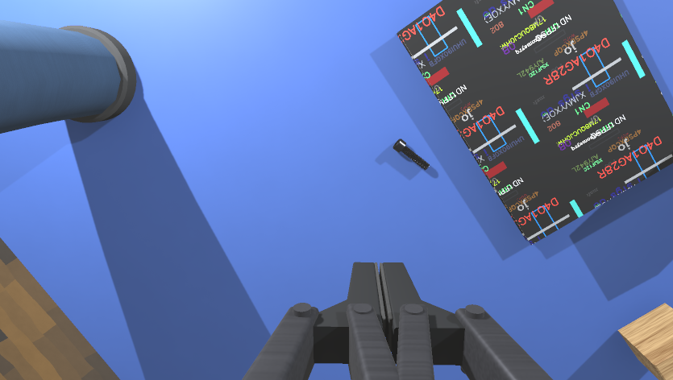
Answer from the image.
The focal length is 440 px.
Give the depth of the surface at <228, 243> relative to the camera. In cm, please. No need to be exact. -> 47
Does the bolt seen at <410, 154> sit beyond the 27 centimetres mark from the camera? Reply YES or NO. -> YES
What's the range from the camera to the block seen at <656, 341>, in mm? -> 439
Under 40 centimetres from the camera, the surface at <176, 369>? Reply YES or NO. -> NO
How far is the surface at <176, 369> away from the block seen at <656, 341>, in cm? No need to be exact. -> 51
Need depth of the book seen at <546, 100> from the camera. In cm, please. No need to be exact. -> 41
